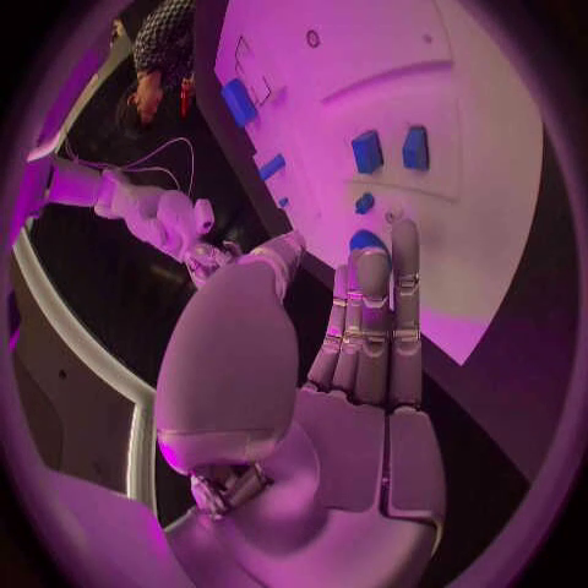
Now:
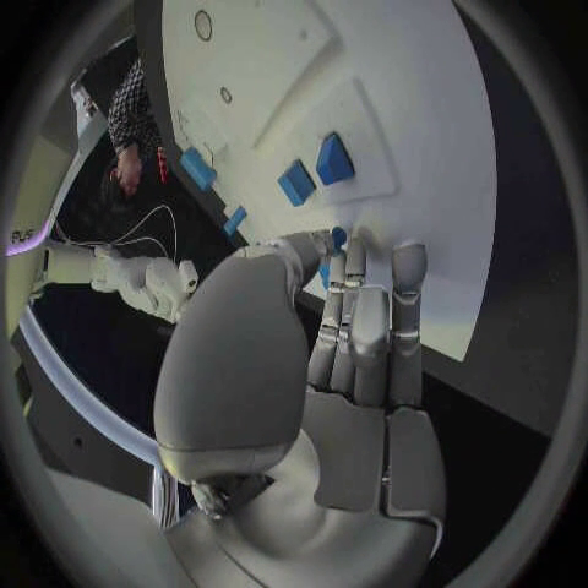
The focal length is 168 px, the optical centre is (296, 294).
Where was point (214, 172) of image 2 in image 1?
[256, 112]
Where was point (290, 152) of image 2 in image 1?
[368, 122]
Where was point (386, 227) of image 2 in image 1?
[436, 225]
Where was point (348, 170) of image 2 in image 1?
[423, 163]
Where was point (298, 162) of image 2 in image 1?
[374, 134]
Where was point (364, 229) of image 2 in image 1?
[415, 219]
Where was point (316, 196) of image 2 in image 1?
[381, 173]
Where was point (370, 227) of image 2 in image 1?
[422, 220]
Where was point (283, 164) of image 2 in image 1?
[354, 130]
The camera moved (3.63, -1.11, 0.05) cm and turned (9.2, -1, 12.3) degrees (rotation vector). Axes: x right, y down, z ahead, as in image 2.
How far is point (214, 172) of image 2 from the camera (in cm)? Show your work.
In image 1: (256, 112)
Lens distortion: too large to triangulate
Depth by eye ≈ 22.4 cm
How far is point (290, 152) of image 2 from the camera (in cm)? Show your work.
In image 1: (368, 122)
Lens distortion: too large to triangulate
Depth by eye ≈ 10.4 cm
